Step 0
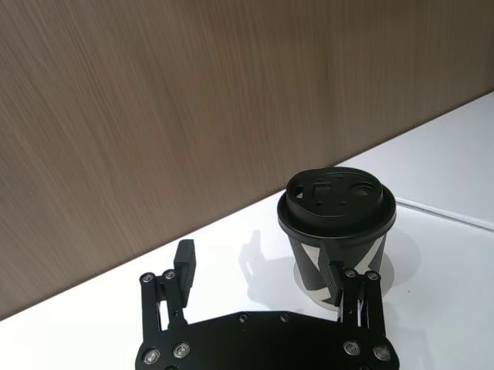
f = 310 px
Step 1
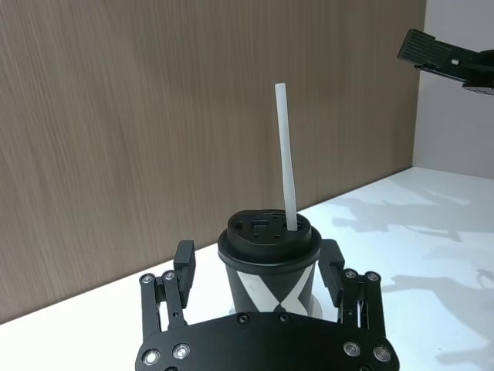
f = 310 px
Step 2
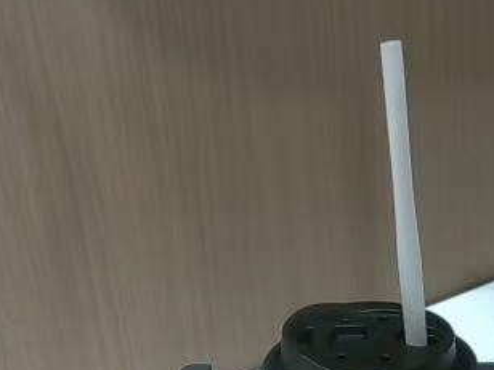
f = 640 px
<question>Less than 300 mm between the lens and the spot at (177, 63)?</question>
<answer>Nope.</answer>
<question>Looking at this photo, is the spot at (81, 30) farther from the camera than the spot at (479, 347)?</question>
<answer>Nope.</answer>
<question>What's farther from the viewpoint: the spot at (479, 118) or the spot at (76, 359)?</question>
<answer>spot at (479, 118)</answer>
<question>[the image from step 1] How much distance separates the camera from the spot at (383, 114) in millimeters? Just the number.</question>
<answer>651</answer>
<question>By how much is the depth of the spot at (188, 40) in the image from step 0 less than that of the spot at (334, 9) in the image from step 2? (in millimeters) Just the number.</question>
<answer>126</answer>
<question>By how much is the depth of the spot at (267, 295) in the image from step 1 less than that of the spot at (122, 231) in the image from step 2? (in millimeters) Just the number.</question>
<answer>154</answer>
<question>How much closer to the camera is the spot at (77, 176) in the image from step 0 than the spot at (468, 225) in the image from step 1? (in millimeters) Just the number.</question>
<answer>151</answer>
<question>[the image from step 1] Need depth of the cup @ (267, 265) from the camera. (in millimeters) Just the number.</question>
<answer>225</answer>
